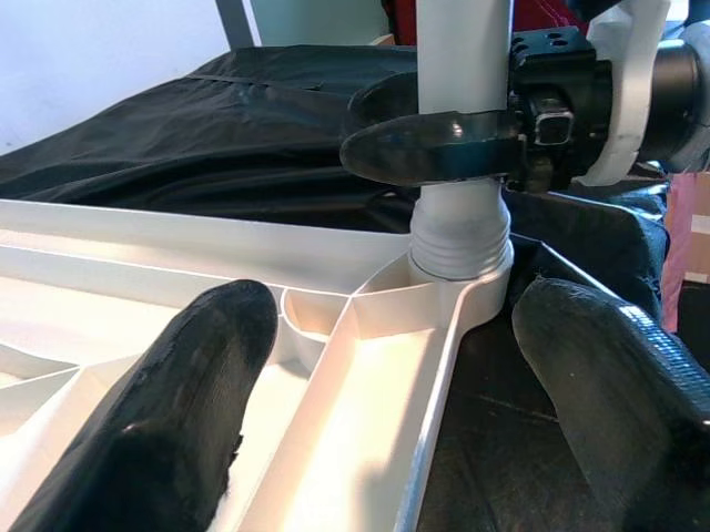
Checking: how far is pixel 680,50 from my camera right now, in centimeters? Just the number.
16.7
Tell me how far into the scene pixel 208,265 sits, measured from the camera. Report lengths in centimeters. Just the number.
30.3
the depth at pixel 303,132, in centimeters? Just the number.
42.3
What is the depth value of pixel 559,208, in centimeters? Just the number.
30.0
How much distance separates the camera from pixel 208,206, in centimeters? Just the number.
35.5
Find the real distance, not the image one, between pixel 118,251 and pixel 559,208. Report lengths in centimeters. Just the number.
31.1
